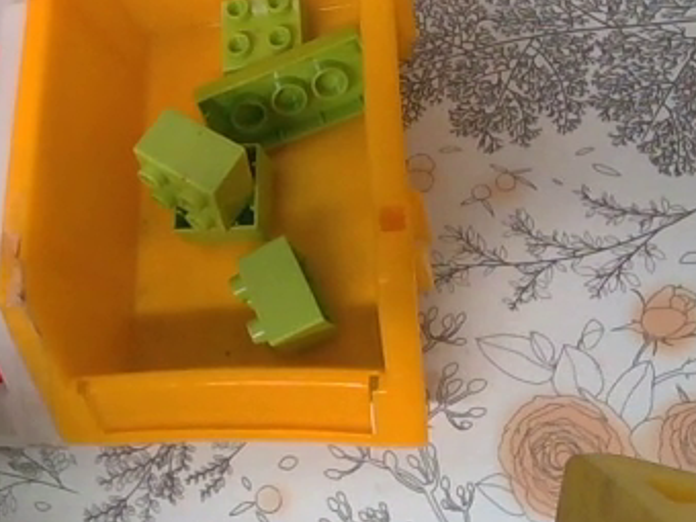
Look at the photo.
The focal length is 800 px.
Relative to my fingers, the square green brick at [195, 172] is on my left.
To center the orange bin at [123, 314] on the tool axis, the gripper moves 4 centimeters to the left and 9 centimeters down.
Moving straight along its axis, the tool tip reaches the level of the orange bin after 18 centimeters.
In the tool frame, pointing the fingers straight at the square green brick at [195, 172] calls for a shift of 2 centimeters to the left and 3 centimeters down.
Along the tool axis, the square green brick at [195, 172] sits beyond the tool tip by 16 centimeters.
